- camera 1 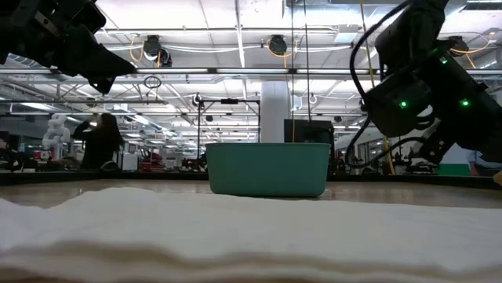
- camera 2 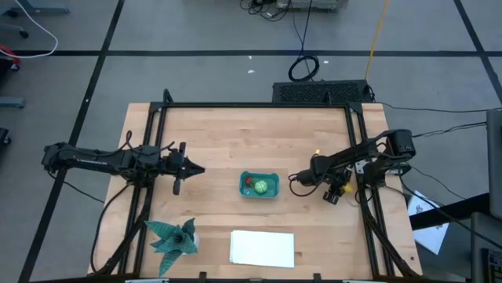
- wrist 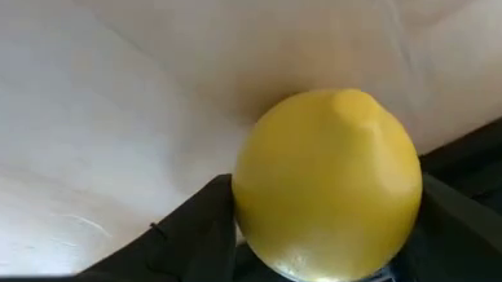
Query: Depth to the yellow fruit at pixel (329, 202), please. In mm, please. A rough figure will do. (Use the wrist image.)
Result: about 83 millimetres
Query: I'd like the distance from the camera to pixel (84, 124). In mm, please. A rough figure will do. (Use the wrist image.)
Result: about 99 millimetres
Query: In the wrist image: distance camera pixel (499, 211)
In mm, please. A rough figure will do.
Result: about 148 millimetres
